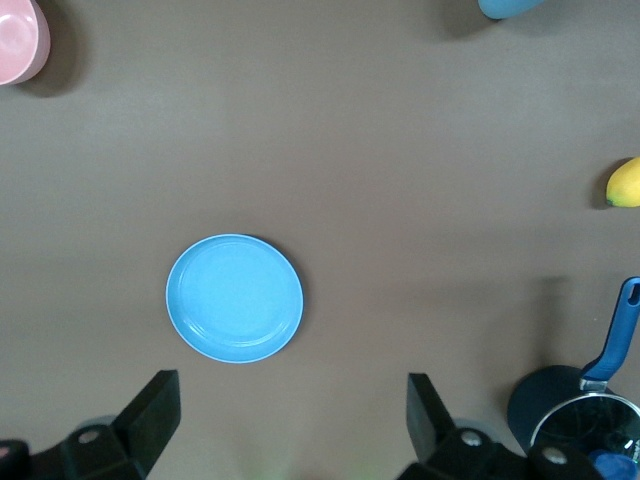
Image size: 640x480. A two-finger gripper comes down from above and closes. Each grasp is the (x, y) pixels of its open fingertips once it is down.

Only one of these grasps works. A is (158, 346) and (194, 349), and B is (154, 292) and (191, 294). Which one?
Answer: B

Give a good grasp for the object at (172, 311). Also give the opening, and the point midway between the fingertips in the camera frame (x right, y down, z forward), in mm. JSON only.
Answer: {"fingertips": [[181, 347], [206, 325]], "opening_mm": 56, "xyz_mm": [-197, 145, 590]}

